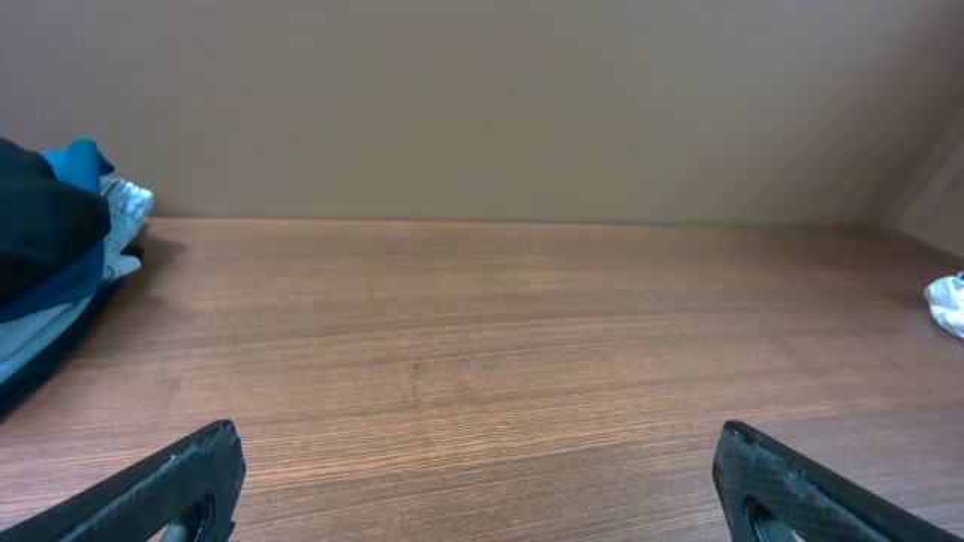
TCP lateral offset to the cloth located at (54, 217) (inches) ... 11.3 left
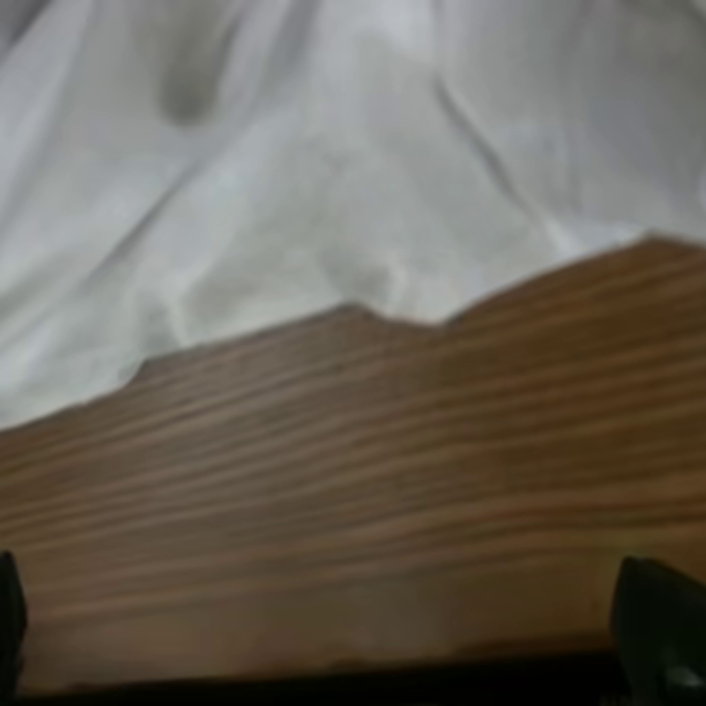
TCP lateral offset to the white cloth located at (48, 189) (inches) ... 2.8 left
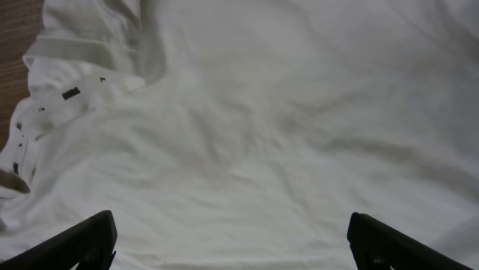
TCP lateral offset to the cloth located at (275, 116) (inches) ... 1.0 right
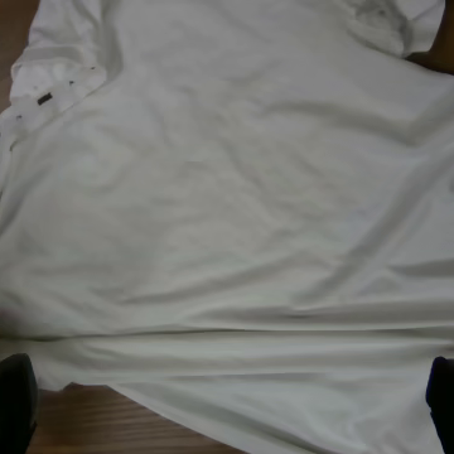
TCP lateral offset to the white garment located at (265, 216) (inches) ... 0.7 right
